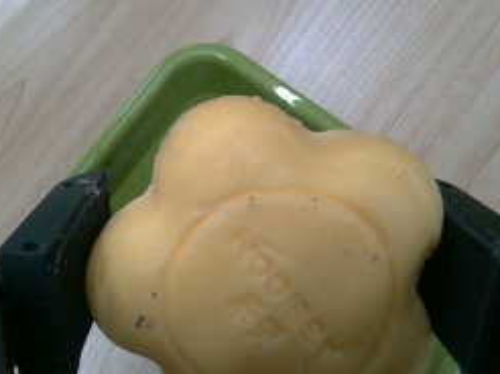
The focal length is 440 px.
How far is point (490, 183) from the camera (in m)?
0.161
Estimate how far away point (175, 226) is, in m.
0.066
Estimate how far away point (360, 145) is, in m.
0.068
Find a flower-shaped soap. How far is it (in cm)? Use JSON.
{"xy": [255, 265], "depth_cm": 6.2}
